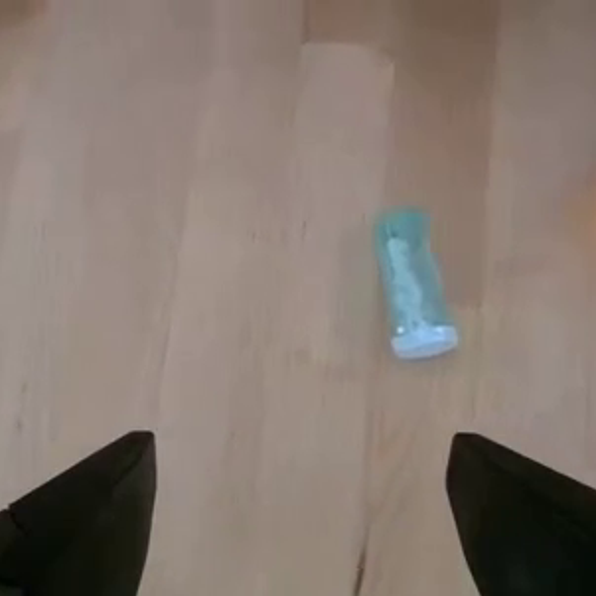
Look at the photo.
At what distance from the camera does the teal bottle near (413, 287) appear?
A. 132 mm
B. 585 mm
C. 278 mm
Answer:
C. 278 mm
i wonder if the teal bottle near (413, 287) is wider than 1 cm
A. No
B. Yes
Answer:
B. Yes
